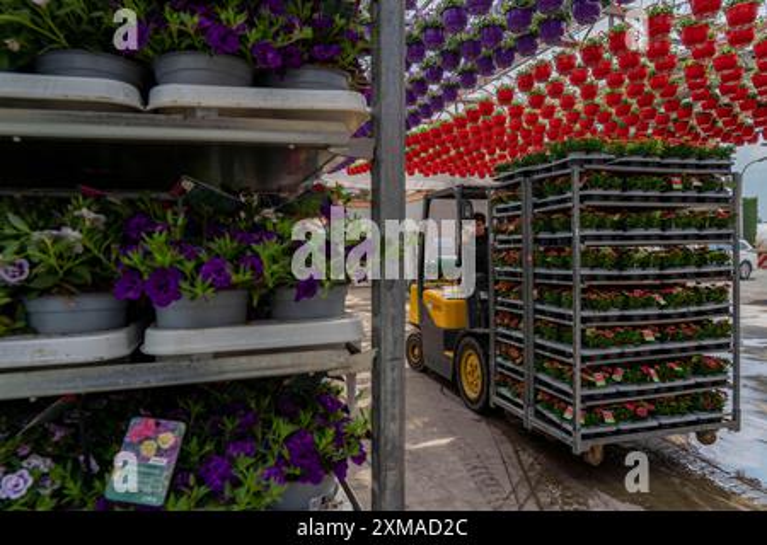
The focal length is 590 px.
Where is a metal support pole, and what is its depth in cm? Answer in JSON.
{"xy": [576, 310], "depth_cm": 370.2}
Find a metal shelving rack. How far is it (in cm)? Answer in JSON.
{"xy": [607, 319], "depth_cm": 382.4}
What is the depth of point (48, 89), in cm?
191.6
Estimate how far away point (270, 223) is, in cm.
210.1
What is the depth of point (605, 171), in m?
3.792
